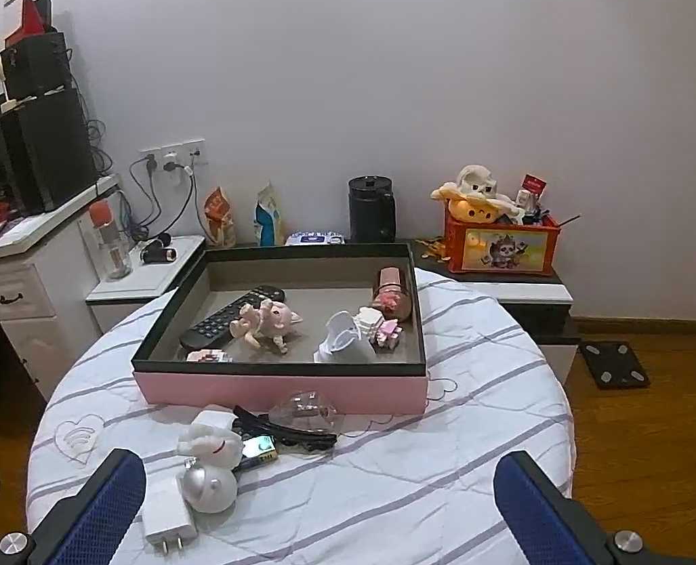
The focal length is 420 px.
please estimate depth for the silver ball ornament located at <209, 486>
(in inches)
10.4

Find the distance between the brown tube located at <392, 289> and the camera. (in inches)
18.1

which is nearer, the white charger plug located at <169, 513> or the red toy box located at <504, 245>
white charger plug

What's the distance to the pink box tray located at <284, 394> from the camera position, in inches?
14.2

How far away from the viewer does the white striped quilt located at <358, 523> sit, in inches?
10.6

